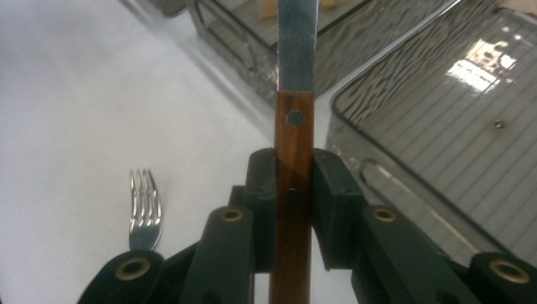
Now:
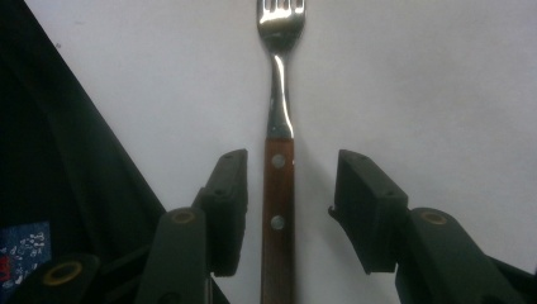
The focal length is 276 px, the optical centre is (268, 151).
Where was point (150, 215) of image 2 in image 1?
out of view
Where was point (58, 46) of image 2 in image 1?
out of view
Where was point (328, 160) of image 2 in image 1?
out of view
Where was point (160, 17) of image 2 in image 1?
[66, 226]
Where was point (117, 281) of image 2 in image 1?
on the gripper
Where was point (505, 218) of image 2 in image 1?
out of view
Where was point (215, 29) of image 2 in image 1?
[102, 236]
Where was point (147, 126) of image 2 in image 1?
out of view
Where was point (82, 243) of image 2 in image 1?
out of view
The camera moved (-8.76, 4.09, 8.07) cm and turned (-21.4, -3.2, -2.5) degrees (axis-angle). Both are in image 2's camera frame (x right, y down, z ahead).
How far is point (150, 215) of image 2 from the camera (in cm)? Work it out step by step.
Match in image 1: out of view, so can't triangulate
Estimated depth ≈ 13.9 cm
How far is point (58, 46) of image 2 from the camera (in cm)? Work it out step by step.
Match in image 1: out of view, so can't triangulate
Estimated depth ≈ 15.1 cm
